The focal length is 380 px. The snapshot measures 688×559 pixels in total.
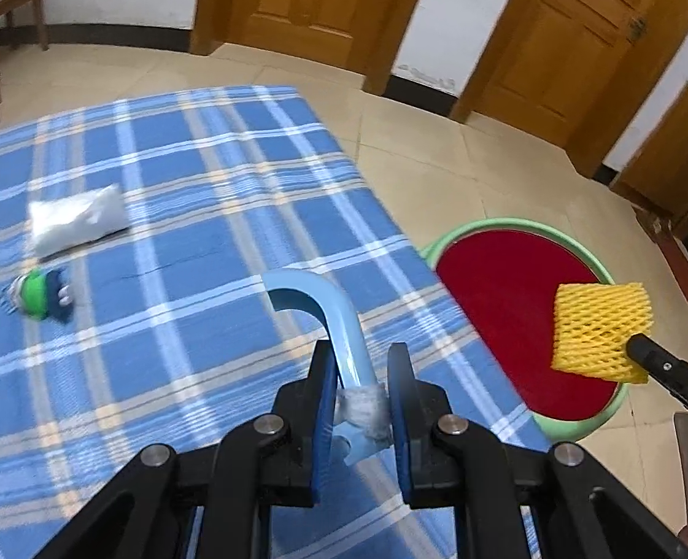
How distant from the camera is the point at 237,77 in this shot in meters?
1.437

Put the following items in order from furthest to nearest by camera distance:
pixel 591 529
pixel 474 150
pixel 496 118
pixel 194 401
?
pixel 496 118 → pixel 474 150 → pixel 194 401 → pixel 591 529

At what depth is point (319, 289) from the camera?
0.125 meters

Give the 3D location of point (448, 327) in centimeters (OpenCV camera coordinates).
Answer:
(6.9, 3.3, 24.3)

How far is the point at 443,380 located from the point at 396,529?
0.310ft

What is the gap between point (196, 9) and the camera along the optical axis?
131.0 cm

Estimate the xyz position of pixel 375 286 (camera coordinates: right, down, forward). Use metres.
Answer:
(0.021, 0.005, 0.249)

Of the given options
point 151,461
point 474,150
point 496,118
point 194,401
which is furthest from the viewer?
point 496,118

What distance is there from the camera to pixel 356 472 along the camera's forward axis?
0.575 feet

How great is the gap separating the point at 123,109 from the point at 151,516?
366 mm

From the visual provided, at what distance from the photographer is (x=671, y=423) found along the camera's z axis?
0.925 m

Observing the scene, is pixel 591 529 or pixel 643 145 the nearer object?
pixel 591 529

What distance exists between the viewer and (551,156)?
1.833 m

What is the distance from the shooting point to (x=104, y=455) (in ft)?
0.476

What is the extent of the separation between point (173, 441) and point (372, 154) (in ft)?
4.250

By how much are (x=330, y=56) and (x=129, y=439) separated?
194.8 centimetres

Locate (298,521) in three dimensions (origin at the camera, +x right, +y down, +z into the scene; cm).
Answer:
(-2.3, 11.7, 15.4)

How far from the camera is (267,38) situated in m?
1.615

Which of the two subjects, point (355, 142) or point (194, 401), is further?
point (355, 142)

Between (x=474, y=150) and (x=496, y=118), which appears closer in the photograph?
(x=474, y=150)

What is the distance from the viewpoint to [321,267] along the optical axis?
0.248 m

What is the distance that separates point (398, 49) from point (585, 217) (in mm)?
1194

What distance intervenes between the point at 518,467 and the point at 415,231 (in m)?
1.100
